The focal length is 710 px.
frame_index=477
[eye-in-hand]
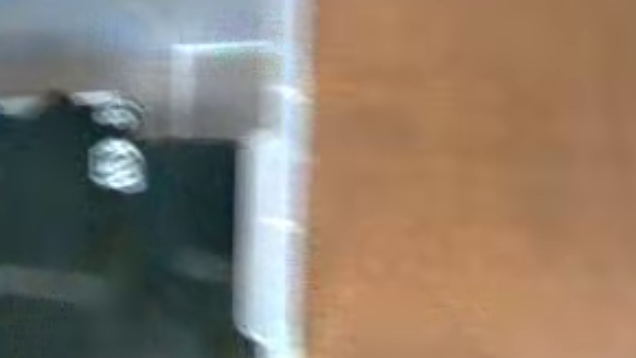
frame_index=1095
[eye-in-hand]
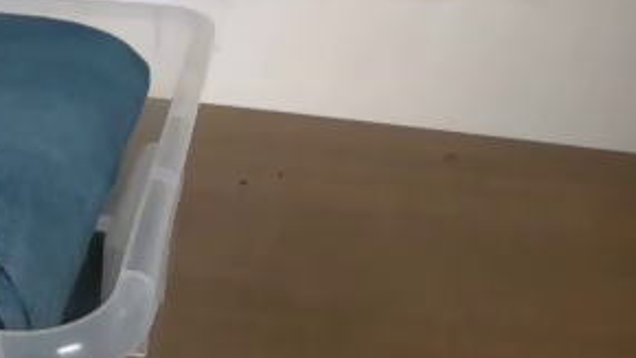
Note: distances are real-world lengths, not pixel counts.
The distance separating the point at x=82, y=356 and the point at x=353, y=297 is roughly 266 mm.
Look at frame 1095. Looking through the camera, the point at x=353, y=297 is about 411 mm away.
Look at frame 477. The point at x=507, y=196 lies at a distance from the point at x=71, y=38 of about 268 mm.
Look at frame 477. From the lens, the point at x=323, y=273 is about 394 mm away.
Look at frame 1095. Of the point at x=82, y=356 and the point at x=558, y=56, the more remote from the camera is the point at x=558, y=56.
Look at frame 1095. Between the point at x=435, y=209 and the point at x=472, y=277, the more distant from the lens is the point at x=435, y=209.
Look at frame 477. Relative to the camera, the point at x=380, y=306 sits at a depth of 387 mm.
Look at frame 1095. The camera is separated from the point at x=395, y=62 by 618 mm.
